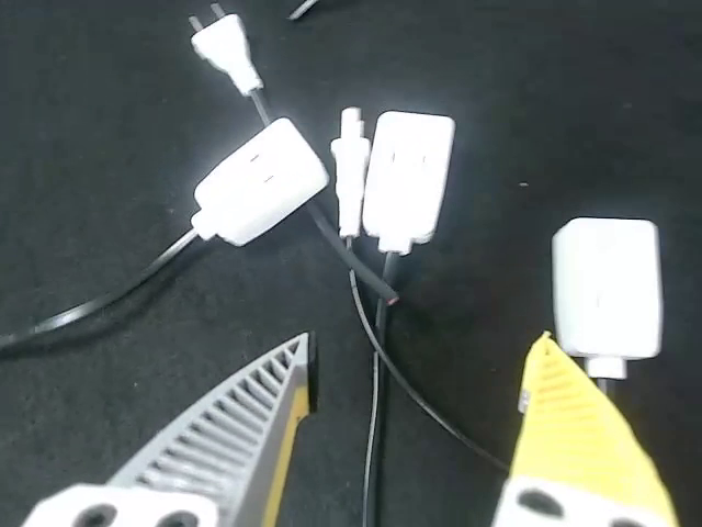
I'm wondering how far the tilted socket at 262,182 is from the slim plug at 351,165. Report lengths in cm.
Approx. 3.5 cm
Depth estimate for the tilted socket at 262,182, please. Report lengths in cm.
Approx. 19.3 cm
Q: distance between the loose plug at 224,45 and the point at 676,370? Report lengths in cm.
Approx. 21.8 cm
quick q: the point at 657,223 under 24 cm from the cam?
Yes
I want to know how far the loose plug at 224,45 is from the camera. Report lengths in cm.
Approx. 21.4 cm
